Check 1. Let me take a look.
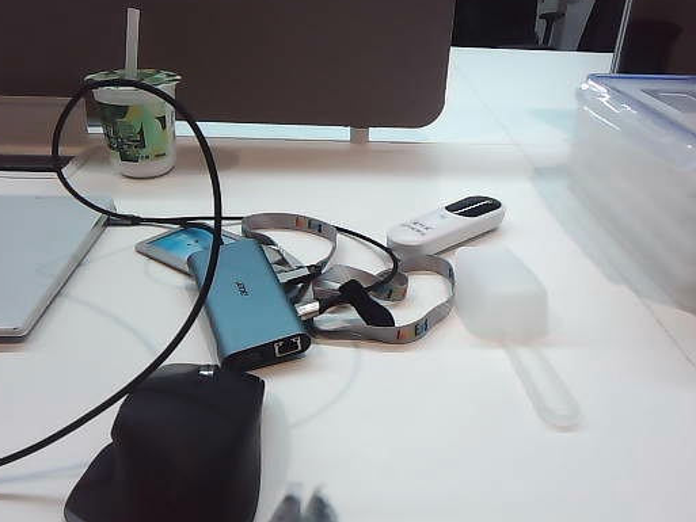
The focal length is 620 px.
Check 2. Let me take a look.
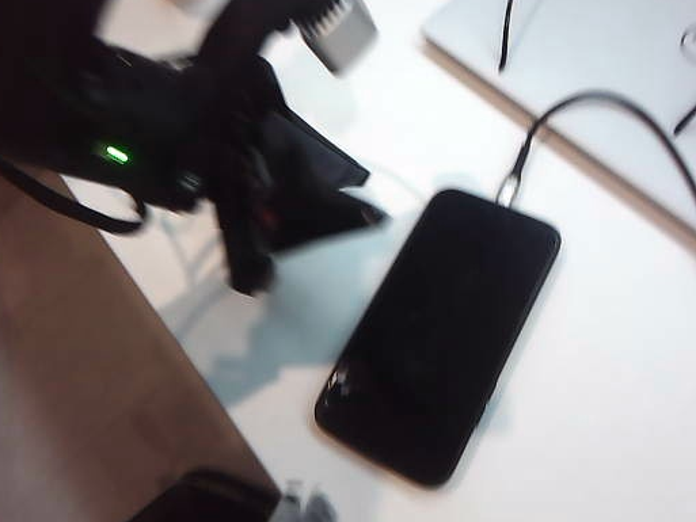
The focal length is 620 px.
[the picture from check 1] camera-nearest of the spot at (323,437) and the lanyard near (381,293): the spot at (323,437)
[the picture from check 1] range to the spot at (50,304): 43 centimetres
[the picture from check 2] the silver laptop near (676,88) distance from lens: 37 centimetres
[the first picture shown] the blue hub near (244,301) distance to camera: 40 centimetres
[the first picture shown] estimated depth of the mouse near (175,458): 26 centimetres
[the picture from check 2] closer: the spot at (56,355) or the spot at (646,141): the spot at (646,141)
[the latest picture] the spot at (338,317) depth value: 37 centimetres
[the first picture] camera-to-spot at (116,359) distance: 38 centimetres
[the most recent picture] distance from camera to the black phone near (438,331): 34 centimetres
